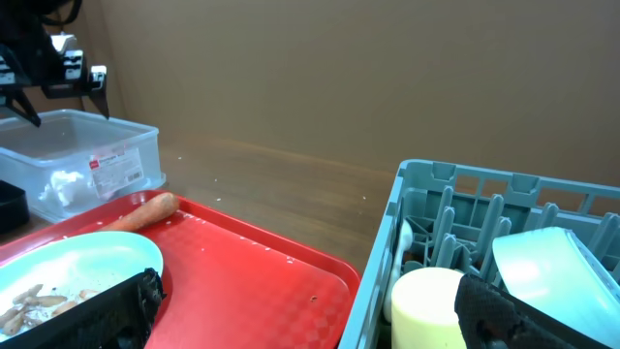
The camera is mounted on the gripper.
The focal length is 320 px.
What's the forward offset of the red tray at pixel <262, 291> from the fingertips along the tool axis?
18.4 centimetres.
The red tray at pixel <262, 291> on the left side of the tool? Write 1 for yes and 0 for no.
1
